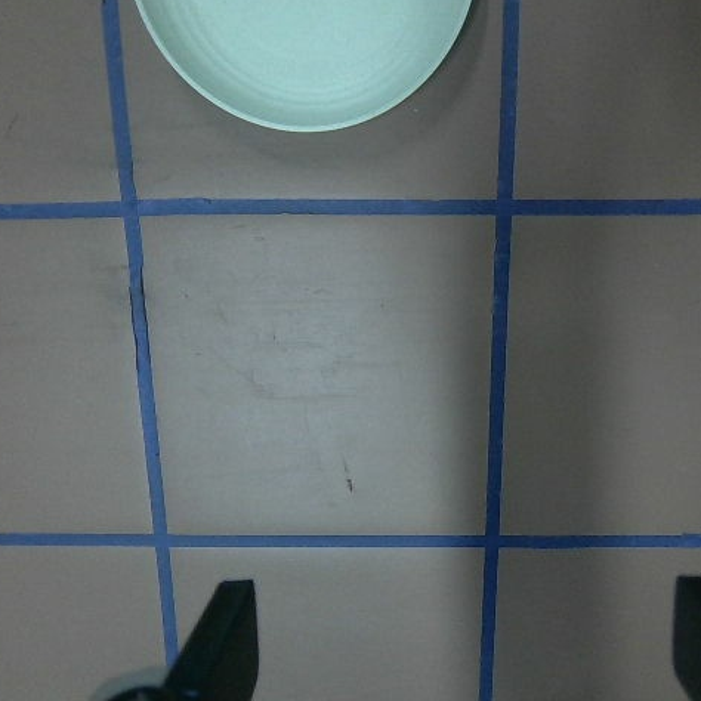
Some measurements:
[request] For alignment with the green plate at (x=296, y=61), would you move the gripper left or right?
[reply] left
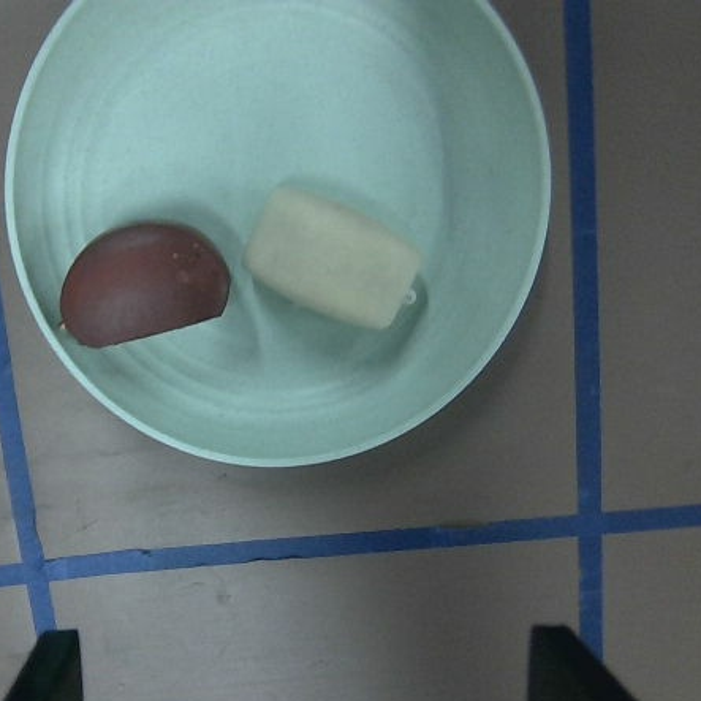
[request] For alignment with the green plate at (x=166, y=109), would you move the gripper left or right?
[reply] left
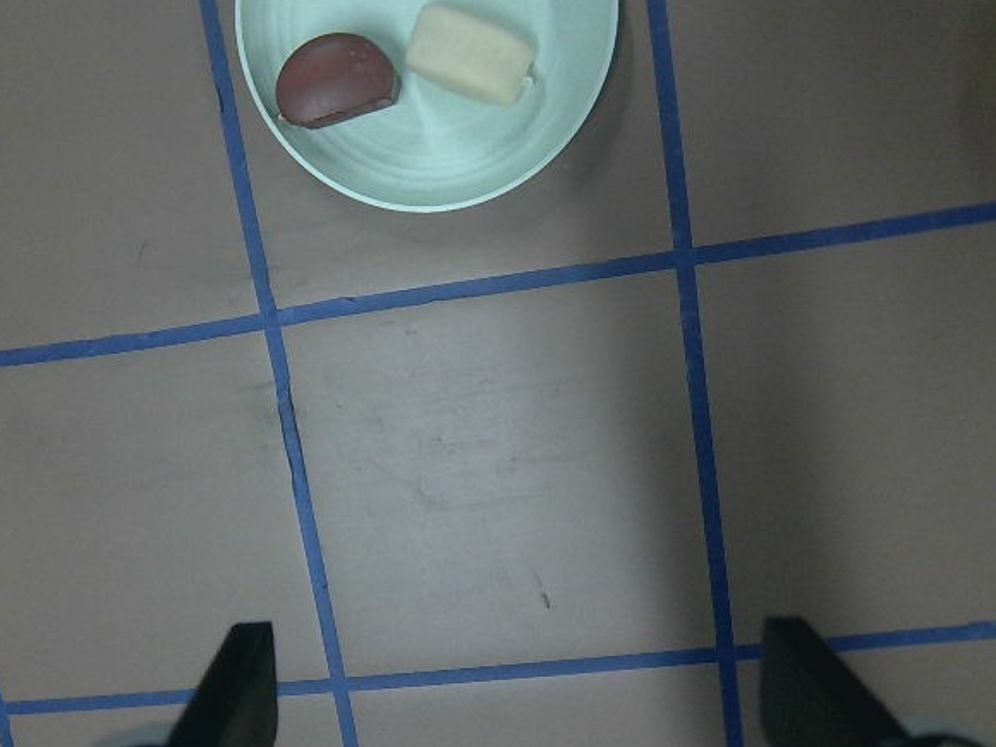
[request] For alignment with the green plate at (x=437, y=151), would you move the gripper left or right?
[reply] left
